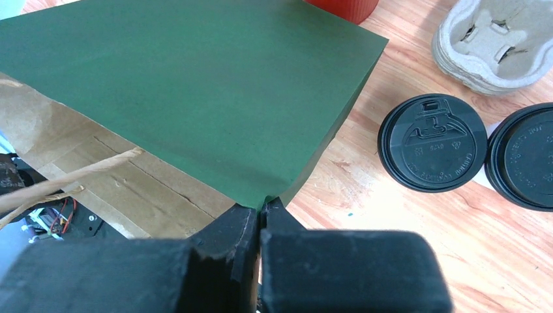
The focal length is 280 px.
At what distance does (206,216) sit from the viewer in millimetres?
214

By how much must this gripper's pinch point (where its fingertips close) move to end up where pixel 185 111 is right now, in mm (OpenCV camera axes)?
(-45, -43, 13)

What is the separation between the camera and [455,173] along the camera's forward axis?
0.778 feet

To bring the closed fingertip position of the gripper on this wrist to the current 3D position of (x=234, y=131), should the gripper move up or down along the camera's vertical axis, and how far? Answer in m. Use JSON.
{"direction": "up", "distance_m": 0.031}

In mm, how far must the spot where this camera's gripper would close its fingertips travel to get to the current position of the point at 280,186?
19

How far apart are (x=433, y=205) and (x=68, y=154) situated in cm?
39.8

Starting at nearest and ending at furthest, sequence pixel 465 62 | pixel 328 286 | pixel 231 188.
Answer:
pixel 328 286 → pixel 231 188 → pixel 465 62

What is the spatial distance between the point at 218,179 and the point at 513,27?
0.360 m

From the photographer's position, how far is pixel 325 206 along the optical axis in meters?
0.377

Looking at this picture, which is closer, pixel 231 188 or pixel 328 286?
pixel 328 286

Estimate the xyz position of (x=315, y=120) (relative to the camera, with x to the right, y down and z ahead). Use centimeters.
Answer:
(2.6, -2.1, 17.2)

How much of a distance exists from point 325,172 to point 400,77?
15.5 cm

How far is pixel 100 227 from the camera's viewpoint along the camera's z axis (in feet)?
1.453

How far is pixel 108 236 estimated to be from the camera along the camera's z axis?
1.442 ft

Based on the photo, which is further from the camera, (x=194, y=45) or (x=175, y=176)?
(x=175, y=176)

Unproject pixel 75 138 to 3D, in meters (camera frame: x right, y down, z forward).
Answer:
(-0.176, -0.014, 0.245)

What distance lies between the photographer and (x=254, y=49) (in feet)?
0.709

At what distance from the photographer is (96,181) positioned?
22.7 centimetres

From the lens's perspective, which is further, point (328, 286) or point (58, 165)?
point (58, 165)

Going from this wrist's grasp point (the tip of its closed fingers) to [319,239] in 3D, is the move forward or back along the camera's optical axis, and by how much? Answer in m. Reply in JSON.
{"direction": "back", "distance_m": 0.115}

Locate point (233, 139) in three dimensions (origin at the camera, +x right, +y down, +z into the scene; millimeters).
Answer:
(-22, -9, 154)

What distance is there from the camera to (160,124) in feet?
0.506

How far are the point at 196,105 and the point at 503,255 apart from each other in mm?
393

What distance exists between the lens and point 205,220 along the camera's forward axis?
0.212 meters

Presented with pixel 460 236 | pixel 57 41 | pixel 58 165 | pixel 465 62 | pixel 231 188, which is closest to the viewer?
pixel 231 188

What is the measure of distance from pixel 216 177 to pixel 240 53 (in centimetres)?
11.5

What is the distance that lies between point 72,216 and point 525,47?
2.112 feet
